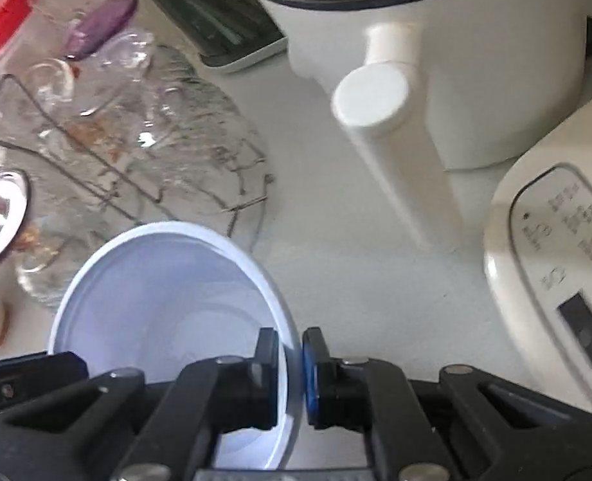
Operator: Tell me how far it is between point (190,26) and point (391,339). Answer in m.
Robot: Somewhere around 0.274 m.
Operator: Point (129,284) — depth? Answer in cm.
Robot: It's roughly 18.2 cm from the lens.
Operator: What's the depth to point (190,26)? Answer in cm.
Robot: 34.0 cm, roughly.
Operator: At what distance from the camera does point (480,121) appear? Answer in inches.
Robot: It's 8.0 in away.
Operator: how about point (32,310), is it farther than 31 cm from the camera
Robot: yep
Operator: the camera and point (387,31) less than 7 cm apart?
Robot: nope
